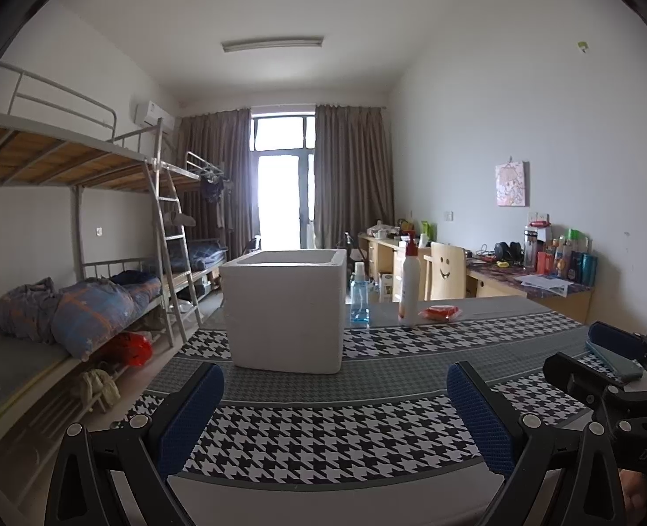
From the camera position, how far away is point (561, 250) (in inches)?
38.23

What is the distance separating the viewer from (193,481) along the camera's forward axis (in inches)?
6.42

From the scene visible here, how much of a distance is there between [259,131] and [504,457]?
4438 mm

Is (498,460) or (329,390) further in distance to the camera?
(329,390)

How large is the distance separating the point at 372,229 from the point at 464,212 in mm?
1430

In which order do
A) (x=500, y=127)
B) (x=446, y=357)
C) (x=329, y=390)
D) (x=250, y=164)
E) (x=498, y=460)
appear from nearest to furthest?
1. (x=498, y=460)
2. (x=329, y=390)
3. (x=446, y=357)
4. (x=500, y=127)
5. (x=250, y=164)

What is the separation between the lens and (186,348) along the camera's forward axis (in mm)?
433

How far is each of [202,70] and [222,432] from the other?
4.025m

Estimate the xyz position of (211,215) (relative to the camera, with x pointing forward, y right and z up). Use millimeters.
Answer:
(3732, -1663, 721)

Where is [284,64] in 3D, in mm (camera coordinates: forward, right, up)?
(2861, -543, 2652)

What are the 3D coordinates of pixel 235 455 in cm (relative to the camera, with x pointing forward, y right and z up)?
(20.7, -9.0, -18.6)

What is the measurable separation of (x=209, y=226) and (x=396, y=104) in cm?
328.5

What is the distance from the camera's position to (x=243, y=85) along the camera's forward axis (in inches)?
130.55

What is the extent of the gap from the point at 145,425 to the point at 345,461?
8.35 inches

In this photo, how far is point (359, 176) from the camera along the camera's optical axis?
12.668 ft

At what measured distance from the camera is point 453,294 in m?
1.276

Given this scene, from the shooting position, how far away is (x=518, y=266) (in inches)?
47.76

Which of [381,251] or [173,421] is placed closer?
[173,421]

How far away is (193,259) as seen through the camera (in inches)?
116.41

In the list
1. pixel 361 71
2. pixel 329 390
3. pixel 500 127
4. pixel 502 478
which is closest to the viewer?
pixel 502 478

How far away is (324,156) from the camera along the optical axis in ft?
12.411

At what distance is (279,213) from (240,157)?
3.455 feet

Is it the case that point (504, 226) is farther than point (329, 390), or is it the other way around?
point (504, 226)
